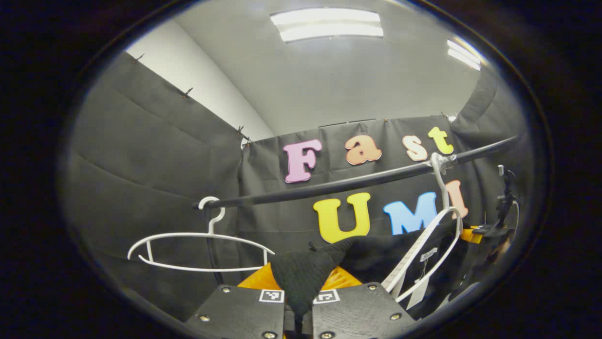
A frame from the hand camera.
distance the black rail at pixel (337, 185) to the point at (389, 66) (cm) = 219.3
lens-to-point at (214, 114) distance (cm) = 106.4
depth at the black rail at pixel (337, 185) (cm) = 22.3
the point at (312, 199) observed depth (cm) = 89.6
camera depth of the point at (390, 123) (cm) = 101.8
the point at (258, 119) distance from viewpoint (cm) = 234.5
